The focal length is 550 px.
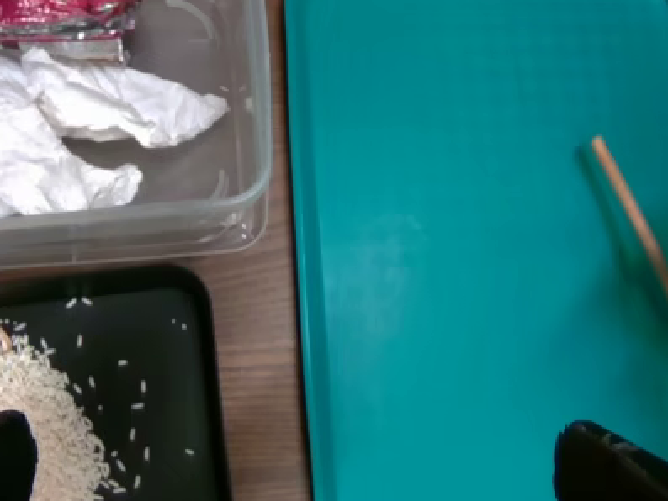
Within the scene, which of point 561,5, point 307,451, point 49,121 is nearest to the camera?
point 49,121

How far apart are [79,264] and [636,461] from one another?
30.4 cm

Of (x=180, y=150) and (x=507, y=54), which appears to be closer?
(x=180, y=150)

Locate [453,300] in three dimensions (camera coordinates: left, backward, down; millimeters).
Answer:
(-75, -352, 31)

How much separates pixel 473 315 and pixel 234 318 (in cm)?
15.0

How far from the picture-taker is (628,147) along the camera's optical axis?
15.48 inches

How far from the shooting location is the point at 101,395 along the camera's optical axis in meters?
0.306

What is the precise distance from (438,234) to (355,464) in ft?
0.496

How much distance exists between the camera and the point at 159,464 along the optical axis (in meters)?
0.306

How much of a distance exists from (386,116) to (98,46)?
18.2 cm

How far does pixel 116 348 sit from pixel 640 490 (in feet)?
0.953

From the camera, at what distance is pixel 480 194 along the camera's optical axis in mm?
368

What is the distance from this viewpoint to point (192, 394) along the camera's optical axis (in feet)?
1.035

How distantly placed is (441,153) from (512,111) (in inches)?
2.41

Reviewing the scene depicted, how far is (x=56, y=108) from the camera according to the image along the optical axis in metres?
0.283

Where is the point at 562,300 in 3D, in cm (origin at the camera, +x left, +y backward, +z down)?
(-14.8, -36.5, 3.2)

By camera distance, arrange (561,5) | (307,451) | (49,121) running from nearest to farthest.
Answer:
(49,121)
(307,451)
(561,5)

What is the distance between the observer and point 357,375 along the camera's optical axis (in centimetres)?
33.4

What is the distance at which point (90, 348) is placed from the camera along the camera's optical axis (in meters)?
0.309

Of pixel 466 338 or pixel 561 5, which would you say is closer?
pixel 466 338

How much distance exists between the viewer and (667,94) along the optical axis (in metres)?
0.406

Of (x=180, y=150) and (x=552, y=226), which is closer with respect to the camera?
(x=180, y=150)

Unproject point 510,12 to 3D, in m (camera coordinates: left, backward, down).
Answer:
(-0.125, -0.396, -0.169)
